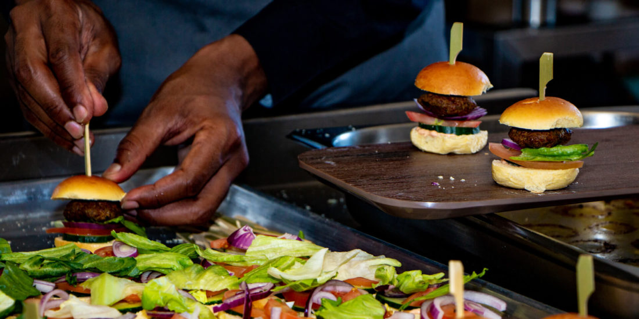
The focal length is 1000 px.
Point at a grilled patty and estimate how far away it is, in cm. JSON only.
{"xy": [539, 137], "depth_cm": 67.0}
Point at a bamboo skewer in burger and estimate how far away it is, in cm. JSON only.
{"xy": [540, 141], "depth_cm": 67.2}
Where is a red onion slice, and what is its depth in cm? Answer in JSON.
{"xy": [466, 117], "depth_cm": 79.0}
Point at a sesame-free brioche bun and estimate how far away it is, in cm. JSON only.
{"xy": [531, 177], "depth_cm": 64.5}
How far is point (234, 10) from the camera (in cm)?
101.1
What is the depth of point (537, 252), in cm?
55.5
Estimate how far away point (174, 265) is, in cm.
63.1
